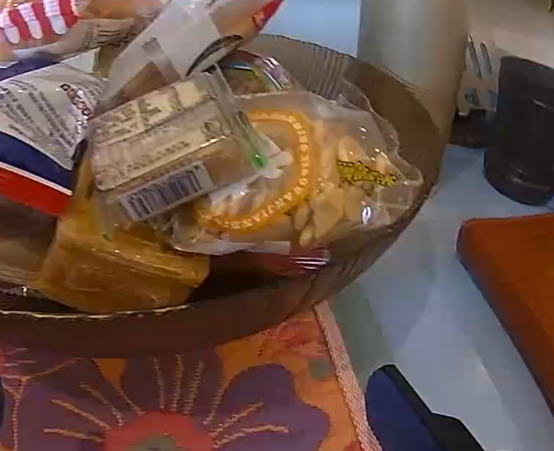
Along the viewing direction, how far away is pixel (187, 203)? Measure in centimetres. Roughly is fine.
14
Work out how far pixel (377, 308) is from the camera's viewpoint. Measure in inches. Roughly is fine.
8
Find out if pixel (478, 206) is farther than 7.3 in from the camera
yes
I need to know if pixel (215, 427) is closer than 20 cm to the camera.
yes
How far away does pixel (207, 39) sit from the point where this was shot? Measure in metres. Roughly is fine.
0.18
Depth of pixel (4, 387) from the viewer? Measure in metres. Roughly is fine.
0.14
